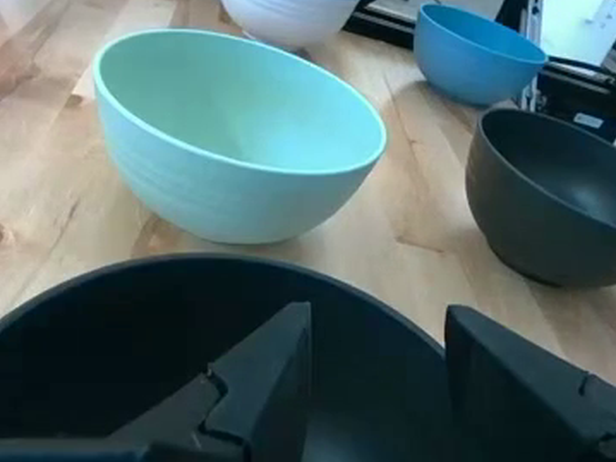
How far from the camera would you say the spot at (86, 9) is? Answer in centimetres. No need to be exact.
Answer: The spot at (86, 9) sits about 39 cm away.
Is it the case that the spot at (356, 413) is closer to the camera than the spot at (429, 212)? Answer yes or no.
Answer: yes
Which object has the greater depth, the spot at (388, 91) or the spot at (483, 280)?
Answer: the spot at (388, 91)
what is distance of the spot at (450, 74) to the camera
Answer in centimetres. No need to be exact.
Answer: The camera is 52 cm from the spot at (450, 74).
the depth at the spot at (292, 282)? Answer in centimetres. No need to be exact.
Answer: It's roughly 19 cm from the lens.
